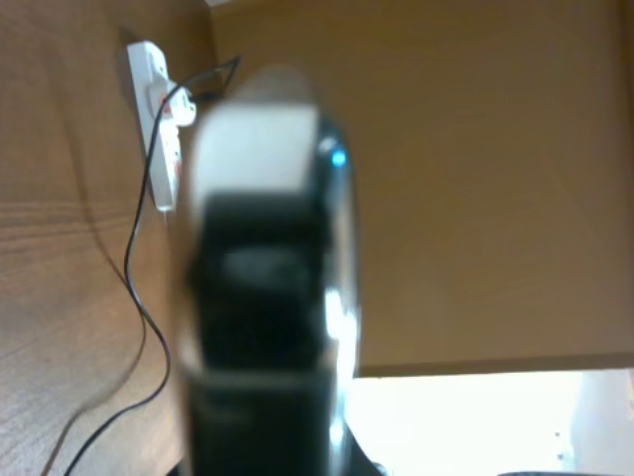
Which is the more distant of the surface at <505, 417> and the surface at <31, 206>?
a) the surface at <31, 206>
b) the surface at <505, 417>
b)

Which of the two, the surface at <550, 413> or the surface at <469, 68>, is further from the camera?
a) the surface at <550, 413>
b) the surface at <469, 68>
a)

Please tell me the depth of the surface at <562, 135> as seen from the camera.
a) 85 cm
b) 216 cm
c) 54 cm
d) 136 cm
a)

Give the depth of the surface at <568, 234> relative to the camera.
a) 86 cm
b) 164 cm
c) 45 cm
a)

